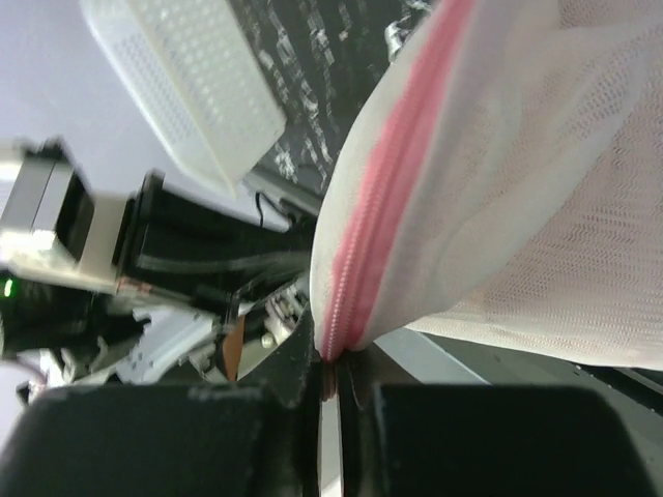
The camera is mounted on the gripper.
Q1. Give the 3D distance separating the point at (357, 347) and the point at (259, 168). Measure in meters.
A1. 0.640 m

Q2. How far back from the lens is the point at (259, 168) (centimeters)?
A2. 69.7 cm

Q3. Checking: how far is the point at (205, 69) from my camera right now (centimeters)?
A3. 39.8 cm

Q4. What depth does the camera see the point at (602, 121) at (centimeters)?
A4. 16.4 cm

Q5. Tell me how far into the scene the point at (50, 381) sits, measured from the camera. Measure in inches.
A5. 15.4 in

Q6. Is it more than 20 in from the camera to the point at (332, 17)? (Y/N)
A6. N

